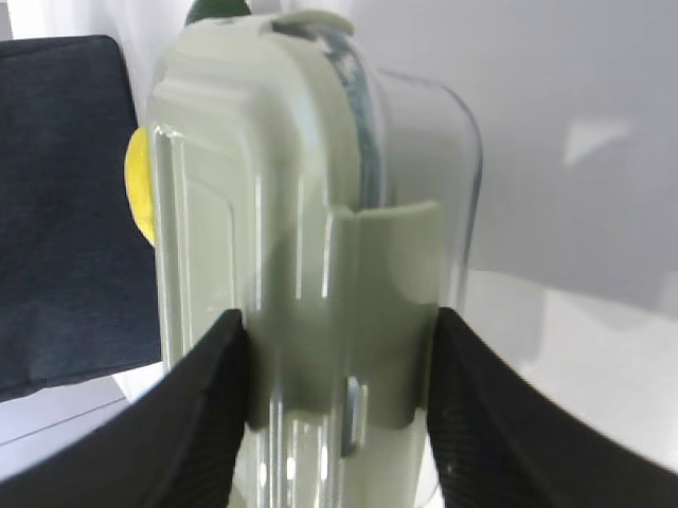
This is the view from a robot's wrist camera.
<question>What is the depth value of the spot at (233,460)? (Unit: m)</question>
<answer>around 0.098 m</answer>
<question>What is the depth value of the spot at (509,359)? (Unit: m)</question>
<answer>around 0.146 m</answer>
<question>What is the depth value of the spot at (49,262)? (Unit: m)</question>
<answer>around 0.339 m</answer>
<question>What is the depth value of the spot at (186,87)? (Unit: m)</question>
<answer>around 0.128 m</answer>
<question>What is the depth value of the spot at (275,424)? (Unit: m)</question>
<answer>around 0.110 m</answer>
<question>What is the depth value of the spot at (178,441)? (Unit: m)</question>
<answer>around 0.069 m</answer>
